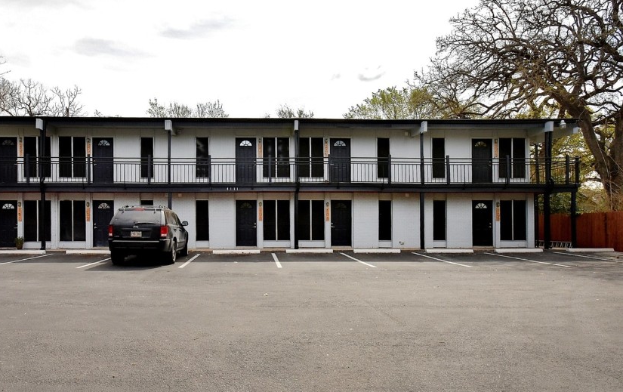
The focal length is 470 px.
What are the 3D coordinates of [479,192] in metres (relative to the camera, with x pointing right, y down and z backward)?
(7.39, -0.18, -22.20)

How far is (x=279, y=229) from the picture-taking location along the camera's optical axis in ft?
69.7

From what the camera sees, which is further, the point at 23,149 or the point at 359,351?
the point at 23,149

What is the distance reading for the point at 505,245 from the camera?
22.6 meters

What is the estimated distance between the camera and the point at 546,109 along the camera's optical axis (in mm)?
31726

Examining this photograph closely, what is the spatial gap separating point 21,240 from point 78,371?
17330mm

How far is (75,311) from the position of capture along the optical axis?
7434 mm

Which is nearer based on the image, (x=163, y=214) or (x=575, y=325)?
(x=575, y=325)

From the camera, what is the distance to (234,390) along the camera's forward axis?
4.30 m

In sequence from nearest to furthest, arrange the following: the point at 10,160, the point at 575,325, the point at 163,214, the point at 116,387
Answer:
the point at 116,387, the point at 575,325, the point at 163,214, the point at 10,160

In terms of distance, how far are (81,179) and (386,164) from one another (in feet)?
44.9

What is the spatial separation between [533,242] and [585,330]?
1688 cm

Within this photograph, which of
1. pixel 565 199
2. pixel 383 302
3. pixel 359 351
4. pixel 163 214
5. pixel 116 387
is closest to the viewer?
pixel 116 387

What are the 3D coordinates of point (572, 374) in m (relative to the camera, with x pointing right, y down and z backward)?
(2.58, 1.78, -5.10)

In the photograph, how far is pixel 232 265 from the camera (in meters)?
15.0

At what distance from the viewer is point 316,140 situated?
21.7 m

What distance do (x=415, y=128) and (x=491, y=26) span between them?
9645mm

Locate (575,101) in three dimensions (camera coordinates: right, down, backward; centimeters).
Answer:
(1334, -485, -2589)

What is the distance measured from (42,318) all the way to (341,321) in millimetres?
4550

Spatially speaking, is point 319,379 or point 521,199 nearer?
point 319,379

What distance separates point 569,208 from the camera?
89.5 feet

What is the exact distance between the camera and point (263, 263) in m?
15.6

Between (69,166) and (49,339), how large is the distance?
650 inches
